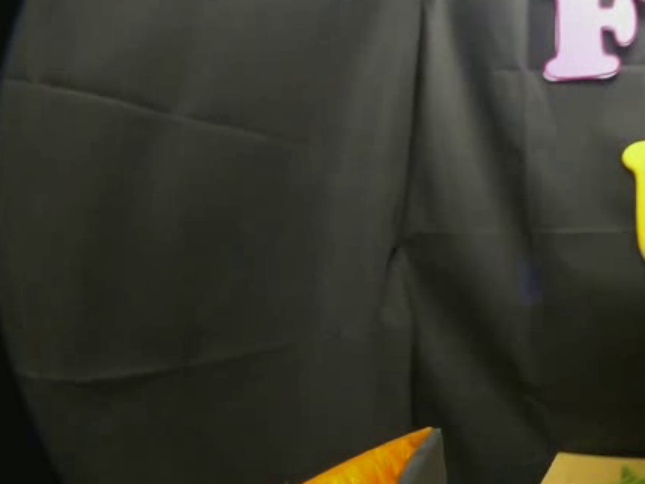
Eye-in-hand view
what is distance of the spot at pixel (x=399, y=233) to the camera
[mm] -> 1323 mm
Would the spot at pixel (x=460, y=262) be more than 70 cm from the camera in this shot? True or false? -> true
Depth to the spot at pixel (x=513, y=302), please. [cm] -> 108.4 cm
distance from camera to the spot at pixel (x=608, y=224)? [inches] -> 36.3 in
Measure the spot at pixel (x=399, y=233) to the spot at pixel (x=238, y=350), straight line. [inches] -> 24.0 in
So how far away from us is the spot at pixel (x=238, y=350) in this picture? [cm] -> 94.6 cm
